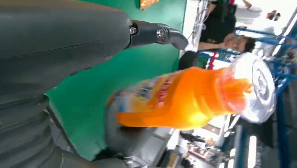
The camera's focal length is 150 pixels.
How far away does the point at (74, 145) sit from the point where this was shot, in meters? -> It's roughly 0.384 meters from the lens.
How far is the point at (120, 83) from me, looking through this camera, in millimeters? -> Around 490 millimeters.
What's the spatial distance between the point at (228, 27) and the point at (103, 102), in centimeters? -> Around 154.5 centimeters.
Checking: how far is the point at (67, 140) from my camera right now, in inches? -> Depth: 13.8 inches.
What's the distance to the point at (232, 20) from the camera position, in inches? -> About 58.9 inches.
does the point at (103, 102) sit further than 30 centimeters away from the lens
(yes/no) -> Yes.
